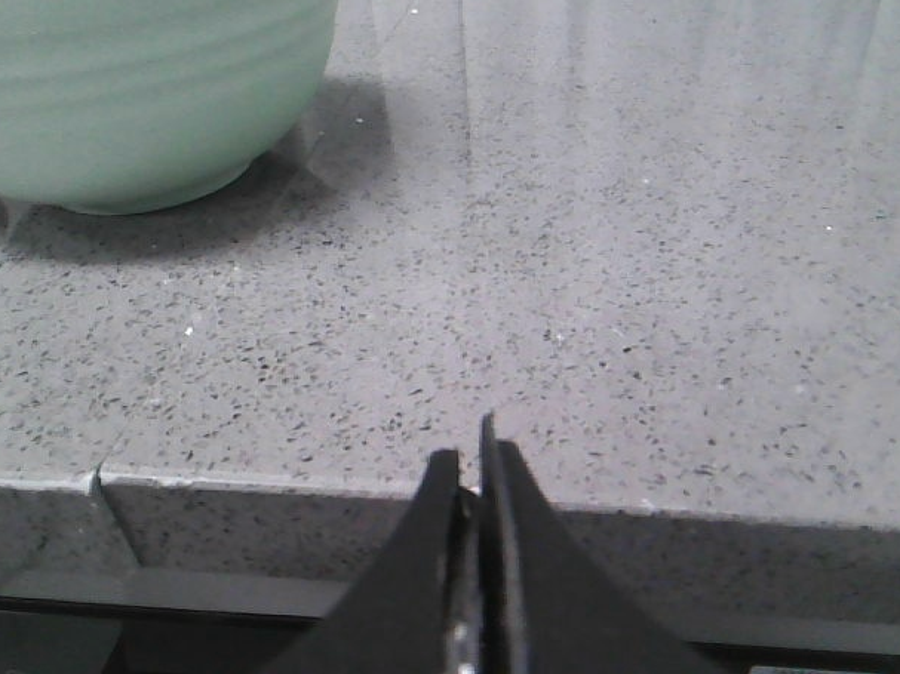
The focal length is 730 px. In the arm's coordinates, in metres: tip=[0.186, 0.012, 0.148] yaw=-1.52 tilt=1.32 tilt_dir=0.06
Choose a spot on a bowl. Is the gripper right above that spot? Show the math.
Bowl: at (157, 92)
Spot straight below the gripper: (496, 656)
Error right in the picture ≈ -0.097 m
Error up in the picture ≈ 0.151 m
Picture right, in the arm's axes = (cos(yaw), sin(yaw)) = (cos(-1.52), sin(-1.52)) = (0.051, -0.999)
Picture up, in the arm's axes = (-sin(yaw), cos(yaw)) = (0.999, 0.051)
Move = error right · picture right + error up · picture up = -0.097 · (0.051, -0.999) + 0.151 · (0.999, 0.051) = (0.146, 0.105) m
New position = tip + move = (0.186, 0.012) + (0.146, 0.105) = (0.332, 0.117) m
Distance to move = √(0.146² + 0.105²) = 0.180 m
Lined up (within 0.02 m)? 0.180 ≥ 0.02, so no
